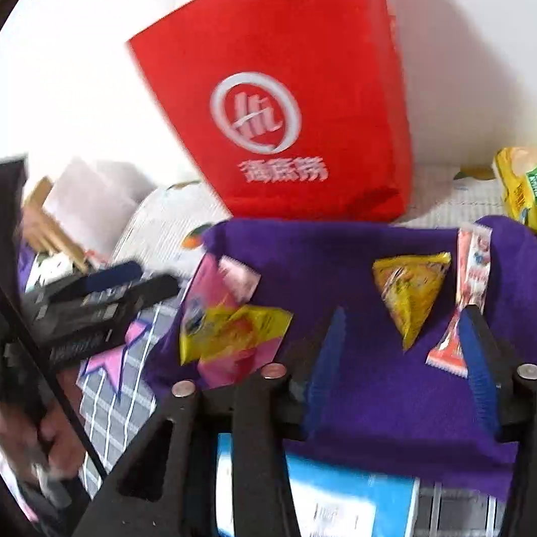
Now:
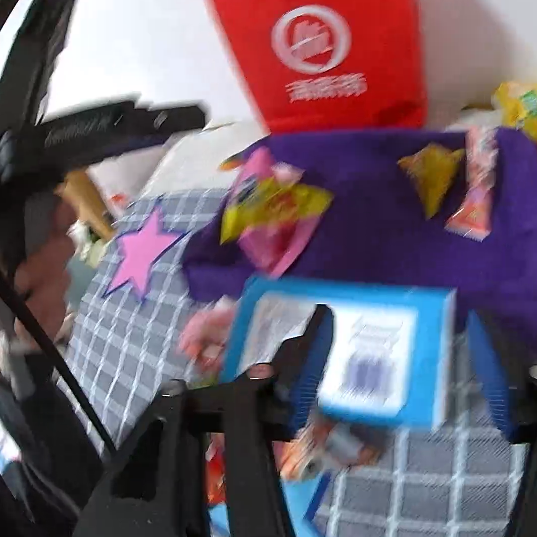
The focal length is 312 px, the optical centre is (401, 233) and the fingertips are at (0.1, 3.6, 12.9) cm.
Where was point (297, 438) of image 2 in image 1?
out of view
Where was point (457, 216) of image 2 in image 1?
[440, 352]
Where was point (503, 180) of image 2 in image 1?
[498, 295]
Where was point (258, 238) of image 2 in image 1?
[216, 367]
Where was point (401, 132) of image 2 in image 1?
[377, 225]
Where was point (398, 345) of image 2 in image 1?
[359, 533]
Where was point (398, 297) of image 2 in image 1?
[360, 483]
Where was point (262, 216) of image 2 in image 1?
[216, 346]
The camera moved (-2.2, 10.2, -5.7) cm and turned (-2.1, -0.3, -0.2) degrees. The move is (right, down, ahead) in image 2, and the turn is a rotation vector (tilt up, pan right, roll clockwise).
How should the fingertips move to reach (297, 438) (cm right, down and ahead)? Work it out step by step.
In image 1: out of view, so can't triangulate
Depth: about 14.4 cm
Right of the camera: about -6.0 cm
Down from the camera: about 11.9 cm
From the fingertips = (right, down, depth) - fingertips = (-6.0, 11.9, 14.4) - (0.1, 3.6, 12.9) = (-6.1, 8.3, 1.5) cm
Between the fingers? no
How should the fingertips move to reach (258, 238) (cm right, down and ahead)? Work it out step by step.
In image 1: (216, 367)
Lens distortion: too large to triangulate
Depth: about 26.8 cm
Right of the camera: about -13.3 cm
Down from the camera: about 0.5 cm
From the fingertips = (right, down, depth) - fingertips = (-13.3, 0.5, 26.8) - (0.1, 3.6, 12.9) = (-13.4, -3.1, 13.9) cm
Between the fingers? no
